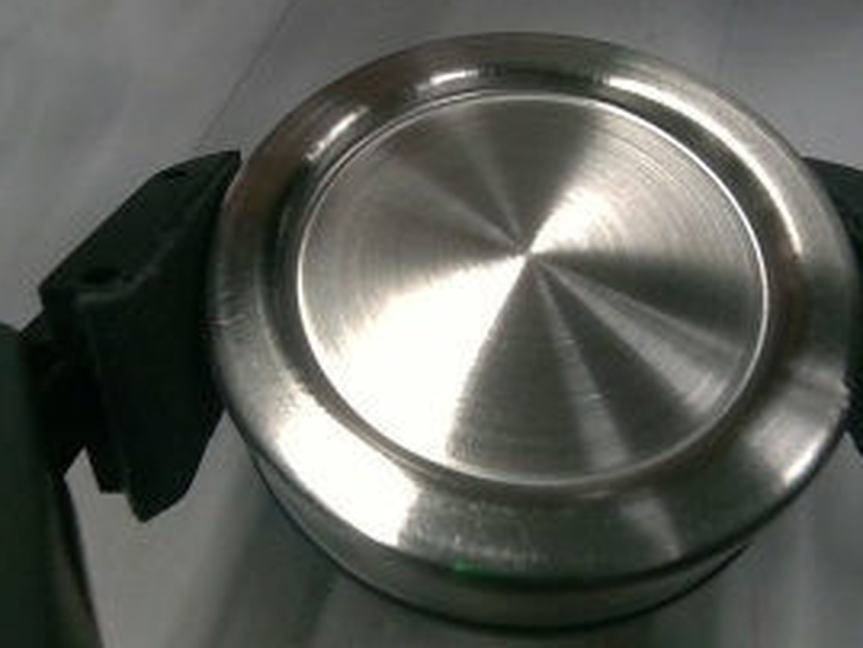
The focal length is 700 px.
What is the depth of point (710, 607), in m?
0.10
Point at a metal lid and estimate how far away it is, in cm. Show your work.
Pixel: (537, 274)
Endpoints: (231, 403), (836, 223)
Apparent size = √((836 - 231)² + (403 - 223)²) = 631 px
Real size ≈ 7.1 cm
Depth = focal length · real size / apparent size = 700 · 7.1 / 631 = 7.9 cm
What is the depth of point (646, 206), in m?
0.08
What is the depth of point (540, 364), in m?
0.07
